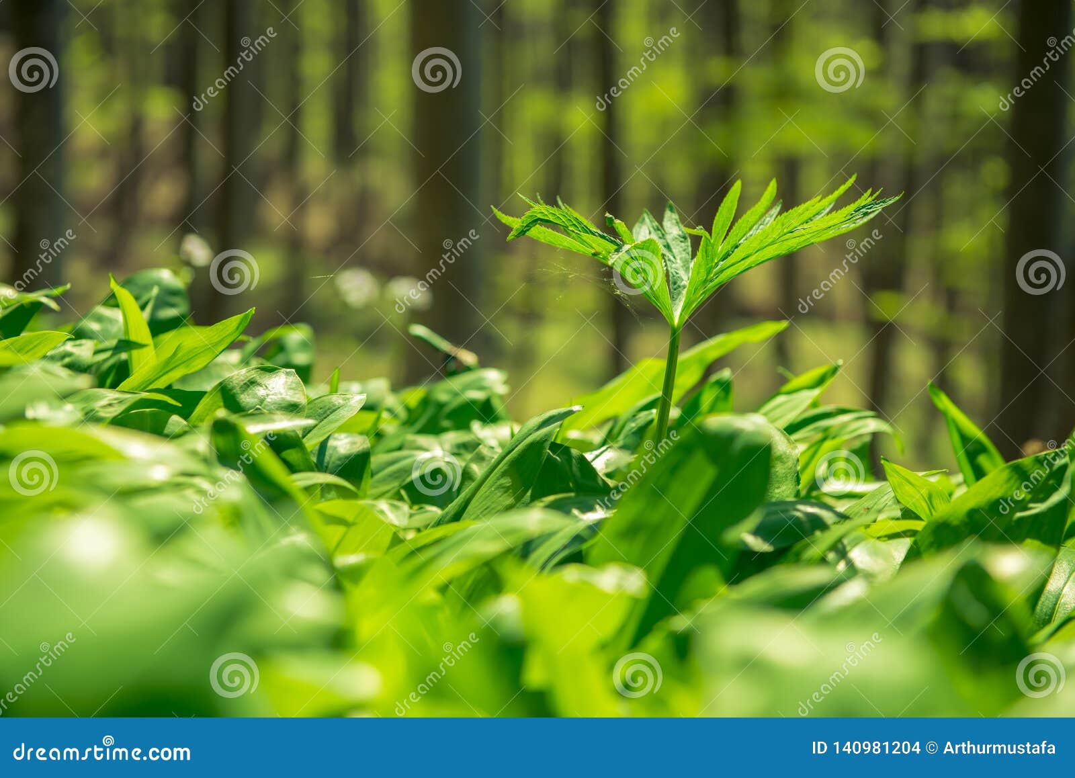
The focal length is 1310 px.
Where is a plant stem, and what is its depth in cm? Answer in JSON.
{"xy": [668, 383], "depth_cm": 47.7}
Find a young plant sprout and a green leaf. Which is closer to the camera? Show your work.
Young plant sprout: pixel (677, 260), depth ≈ 50.2 cm
Green leaf: pixel (691, 512), depth ≈ 40.4 cm
Comparison: 40.4 < 50.2
Closer to the camera: green leaf
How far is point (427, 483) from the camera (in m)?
0.506
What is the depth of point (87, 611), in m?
0.320
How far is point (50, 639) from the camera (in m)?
0.317
